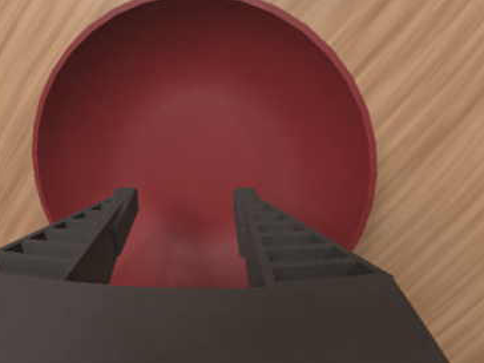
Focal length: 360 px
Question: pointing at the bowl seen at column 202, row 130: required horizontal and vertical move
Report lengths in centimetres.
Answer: right: 0.6 centimeters, up: 1.9 centimeters

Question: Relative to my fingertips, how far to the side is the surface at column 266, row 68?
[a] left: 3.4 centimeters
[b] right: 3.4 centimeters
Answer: [b]

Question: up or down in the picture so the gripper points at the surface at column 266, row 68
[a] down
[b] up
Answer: [b]

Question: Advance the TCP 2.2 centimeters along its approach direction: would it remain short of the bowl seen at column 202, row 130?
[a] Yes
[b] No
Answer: [a]

